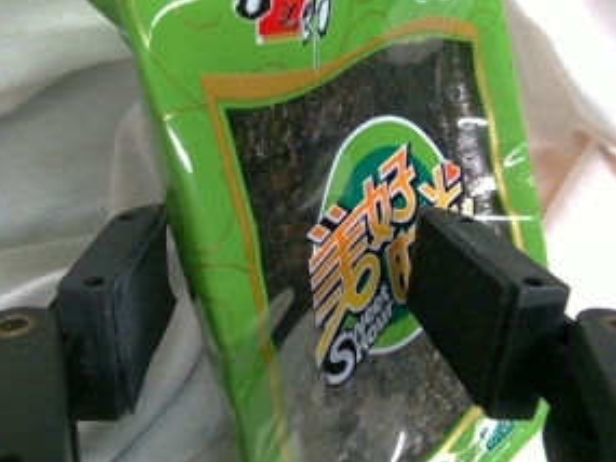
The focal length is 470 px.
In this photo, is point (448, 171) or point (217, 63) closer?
point (217, 63)

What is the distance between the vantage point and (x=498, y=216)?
12.7 cm

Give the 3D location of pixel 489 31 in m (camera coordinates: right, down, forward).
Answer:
(0.044, -0.049, 0.121)

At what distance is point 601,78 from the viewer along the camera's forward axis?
0.154 meters

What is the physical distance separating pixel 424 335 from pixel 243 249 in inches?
2.27

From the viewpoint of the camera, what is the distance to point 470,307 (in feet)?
0.266

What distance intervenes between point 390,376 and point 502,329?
0.036 meters

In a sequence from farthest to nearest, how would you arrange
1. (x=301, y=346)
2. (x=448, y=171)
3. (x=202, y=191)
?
(x=448, y=171) → (x=301, y=346) → (x=202, y=191)

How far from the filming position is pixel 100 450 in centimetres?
8.2

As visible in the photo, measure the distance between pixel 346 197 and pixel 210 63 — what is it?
1.50 inches

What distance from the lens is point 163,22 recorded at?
0.061 m

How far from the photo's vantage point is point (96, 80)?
10.4 centimetres

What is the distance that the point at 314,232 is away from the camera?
87 millimetres

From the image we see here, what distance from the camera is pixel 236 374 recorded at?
7.6 centimetres

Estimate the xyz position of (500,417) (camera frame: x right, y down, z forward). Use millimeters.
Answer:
(31, 30, 78)

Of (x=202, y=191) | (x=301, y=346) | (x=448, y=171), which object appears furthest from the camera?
(x=448, y=171)

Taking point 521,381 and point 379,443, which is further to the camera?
point 379,443

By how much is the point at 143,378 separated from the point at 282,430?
27mm

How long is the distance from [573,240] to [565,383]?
10.3 centimetres

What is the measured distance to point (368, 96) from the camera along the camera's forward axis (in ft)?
0.307

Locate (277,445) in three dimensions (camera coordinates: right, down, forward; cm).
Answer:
(-0.6, 3.9, 8.4)
